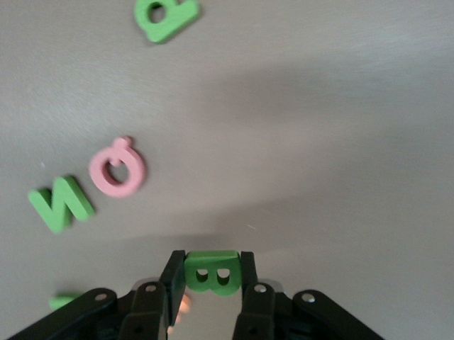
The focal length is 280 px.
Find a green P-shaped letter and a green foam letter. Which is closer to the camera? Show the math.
Green P-shaped letter: pixel (180, 14), depth: about 15.2 cm
Green foam letter: pixel (54, 207), depth: about 18.1 cm
Comparison: 15.2 < 18.1
Closer: green P-shaped letter
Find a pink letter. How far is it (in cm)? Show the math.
Position in the image: (120, 154)
Endpoints: (93, 183), (139, 157)
Apparent span = sqrt((139 - 93)^2 + (183 - 157)^2) = 53 px
True span: about 3.5 cm
Distance = focal length * true span / apparent span = 280 * 3.5 / 53 = 18.5 cm
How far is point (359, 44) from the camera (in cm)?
16.3
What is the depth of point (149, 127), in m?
0.17
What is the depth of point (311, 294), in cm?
11.0
